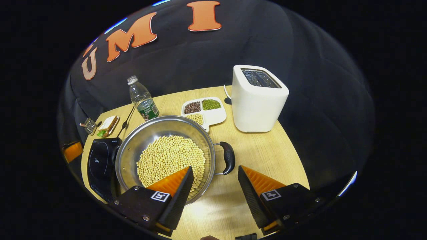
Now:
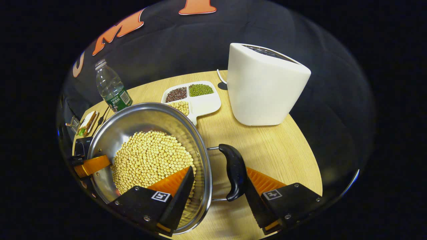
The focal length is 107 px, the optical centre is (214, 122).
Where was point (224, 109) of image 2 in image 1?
[228, 120]
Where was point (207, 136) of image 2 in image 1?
[216, 139]
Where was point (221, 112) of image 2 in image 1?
[226, 122]
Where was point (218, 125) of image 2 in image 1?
[224, 131]
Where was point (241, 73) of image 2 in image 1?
[239, 95]
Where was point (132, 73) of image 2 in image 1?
[150, 84]
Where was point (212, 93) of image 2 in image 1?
[220, 108]
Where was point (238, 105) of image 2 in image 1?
[237, 118]
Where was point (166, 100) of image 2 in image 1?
[185, 112]
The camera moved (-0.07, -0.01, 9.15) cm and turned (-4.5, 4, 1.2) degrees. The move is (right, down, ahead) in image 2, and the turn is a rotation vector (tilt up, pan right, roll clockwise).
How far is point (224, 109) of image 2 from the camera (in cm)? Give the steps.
Same point in image 1: (228, 120)
Lens distortion: small
Corrected for the turn = (228, 120) rotated by (4.5, -4, -1.2) degrees = (220, 111)
Disparity in x = 220 - 224 = -4 px, too small to triangulate
Estimated depth ~ 25.0 cm
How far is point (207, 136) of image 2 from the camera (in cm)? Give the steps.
Same point in image 1: (216, 139)
Lens distortion: small
Corrected for the turn = (216, 139) rotated by (4.5, -4, -1.2) degrees = (209, 131)
Disparity in y = 131 - 136 = -5 px, too small to triangulate
Estimated depth ~ 20.2 cm
